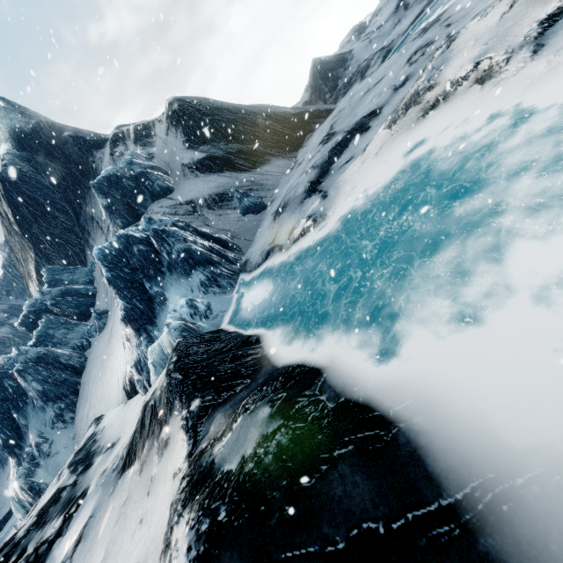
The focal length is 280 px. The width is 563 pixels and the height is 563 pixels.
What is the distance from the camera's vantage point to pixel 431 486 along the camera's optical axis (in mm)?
2400

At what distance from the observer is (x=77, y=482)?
10336 mm

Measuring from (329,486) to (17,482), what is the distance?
836 inches

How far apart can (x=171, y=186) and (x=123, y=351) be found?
1202 centimetres

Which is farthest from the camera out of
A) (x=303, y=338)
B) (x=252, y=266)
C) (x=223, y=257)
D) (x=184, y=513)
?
(x=223, y=257)

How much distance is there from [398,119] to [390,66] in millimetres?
8752

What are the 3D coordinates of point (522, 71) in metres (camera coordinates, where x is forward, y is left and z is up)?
(5.28, -4.53, 3.94)

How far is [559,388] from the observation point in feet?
7.88

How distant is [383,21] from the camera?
92.6ft

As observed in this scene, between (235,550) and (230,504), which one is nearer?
(235,550)

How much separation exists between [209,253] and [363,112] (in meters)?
9.90

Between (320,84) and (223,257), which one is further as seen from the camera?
(320,84)

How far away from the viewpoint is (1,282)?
208 ft

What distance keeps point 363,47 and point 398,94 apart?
24.6 metres

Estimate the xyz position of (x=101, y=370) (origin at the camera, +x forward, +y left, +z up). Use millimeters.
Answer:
(17922, 11453, -5685)

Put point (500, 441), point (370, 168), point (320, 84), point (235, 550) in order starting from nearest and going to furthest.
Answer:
1. point (500, 441)
2. point (235, 550)
3. point (370, 168)
4. point (320, 84)

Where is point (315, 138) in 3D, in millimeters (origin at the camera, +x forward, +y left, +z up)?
(19203, -2310, 9752)

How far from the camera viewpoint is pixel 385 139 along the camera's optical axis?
342 inches

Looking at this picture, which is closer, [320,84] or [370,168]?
[370,168]

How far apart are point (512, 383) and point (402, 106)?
877 centimetres

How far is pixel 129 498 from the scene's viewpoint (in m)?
6.16

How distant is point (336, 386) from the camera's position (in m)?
4.02

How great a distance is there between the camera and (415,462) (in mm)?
2607
